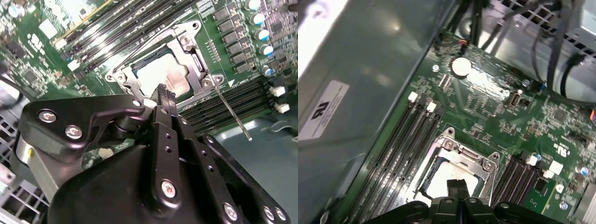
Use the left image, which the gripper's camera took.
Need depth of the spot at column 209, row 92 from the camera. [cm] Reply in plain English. From where the picture was taken, the spot at column 209, row 92 is about 18.8 centimetres away.
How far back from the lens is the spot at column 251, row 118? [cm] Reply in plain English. In camera coordinates, the spot at column 251, row 118 has a depth of 20.0 centimetres.
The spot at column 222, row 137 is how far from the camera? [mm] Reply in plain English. The camera sees the spot at column 222, row 137 at a depth of 211 millimetres.
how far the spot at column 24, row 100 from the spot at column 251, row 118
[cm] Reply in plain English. The spot at column 251, row 118 lies at a distance from the spot at column 24, row 100 of about 27.0 centimetres.
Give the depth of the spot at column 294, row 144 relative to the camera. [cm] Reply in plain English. Measured from the camera, the spot at column 294, row 144 is 16.0 centimetres away.
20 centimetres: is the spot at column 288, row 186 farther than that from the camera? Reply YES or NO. NO
